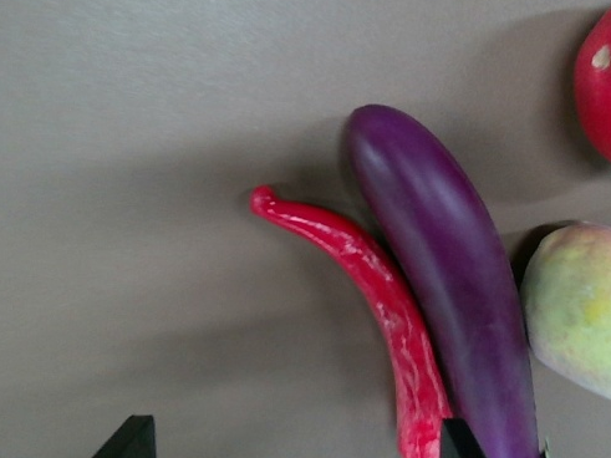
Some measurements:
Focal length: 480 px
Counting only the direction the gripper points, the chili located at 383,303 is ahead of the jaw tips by 0.044 m.
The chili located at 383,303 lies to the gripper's right.
